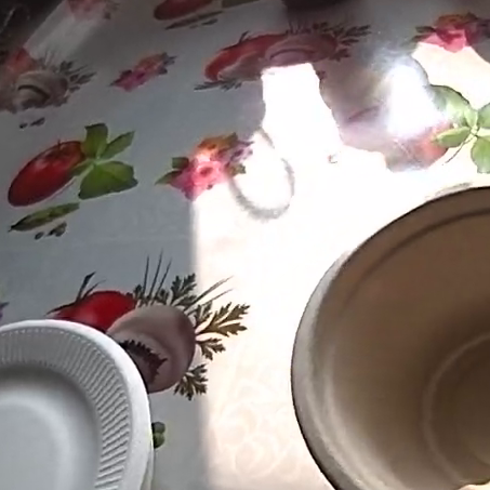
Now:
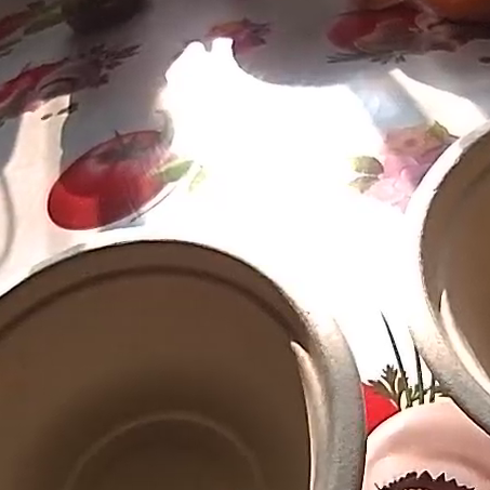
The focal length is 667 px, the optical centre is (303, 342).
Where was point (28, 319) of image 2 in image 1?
[417, 241]
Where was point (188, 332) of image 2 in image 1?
out of view
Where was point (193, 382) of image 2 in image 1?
out of view
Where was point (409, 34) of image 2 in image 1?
out of view
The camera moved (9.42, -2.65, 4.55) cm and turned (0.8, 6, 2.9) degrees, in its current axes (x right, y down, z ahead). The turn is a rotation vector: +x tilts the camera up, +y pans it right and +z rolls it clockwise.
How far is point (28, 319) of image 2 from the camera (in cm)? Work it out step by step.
In image 1: (417, 241)
Lens distortion: too large to triangulate
Estimated depth ≈ 18.4 cm
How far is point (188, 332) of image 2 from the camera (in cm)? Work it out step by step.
In image 1: out of view, so can't triangulate
Estimated depth ≈ 18.2 cm
